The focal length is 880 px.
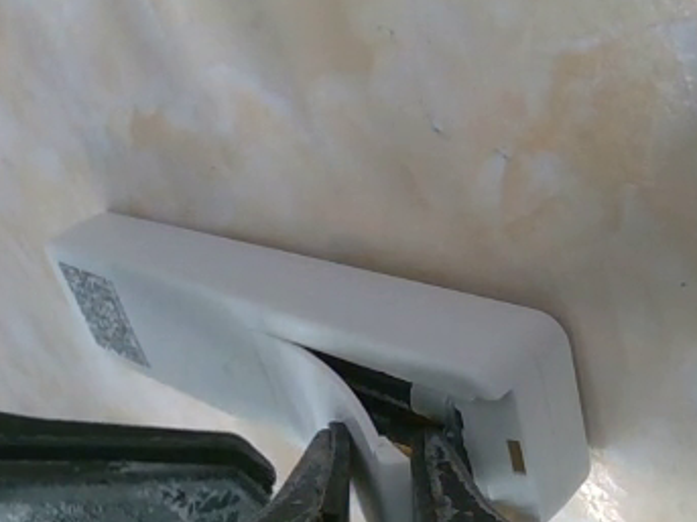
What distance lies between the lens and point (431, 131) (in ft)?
0.442

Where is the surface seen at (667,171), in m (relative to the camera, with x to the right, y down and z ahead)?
(0.040, -0.011, 0.108)

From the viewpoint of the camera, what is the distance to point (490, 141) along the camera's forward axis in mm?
127

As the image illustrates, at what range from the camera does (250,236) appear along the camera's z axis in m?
0.191

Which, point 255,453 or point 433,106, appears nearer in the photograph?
point 433,106

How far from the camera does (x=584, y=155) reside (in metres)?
0.116

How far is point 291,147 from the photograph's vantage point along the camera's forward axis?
0.163m

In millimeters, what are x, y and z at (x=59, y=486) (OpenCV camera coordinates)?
(-48, 38, 147)

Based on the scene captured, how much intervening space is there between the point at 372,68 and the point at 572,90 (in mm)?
36

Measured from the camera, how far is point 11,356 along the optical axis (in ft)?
1.339

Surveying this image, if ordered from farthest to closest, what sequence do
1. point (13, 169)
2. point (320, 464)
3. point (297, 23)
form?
point (13, 169), point (297, 23), point (320, 464)

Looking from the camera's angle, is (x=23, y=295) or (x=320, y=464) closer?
(x=320, y=464)

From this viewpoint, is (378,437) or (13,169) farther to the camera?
(13,169)

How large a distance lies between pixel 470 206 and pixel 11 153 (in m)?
0.175

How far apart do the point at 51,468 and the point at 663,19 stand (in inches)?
4.70

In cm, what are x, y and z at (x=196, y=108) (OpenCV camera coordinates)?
(-3.0, -3.0, 17.9)

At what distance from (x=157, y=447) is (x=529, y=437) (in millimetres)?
67

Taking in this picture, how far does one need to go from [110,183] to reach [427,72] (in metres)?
0.122

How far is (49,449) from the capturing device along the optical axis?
15.6 centimetres

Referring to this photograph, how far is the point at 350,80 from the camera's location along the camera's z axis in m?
0.142

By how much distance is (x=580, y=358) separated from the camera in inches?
5.42

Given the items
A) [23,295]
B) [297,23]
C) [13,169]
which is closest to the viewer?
[297,23]

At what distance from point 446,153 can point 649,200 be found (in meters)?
0.034
